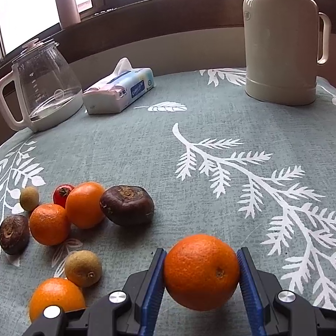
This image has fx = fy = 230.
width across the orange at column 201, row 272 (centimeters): 3.8
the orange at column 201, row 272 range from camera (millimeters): 97
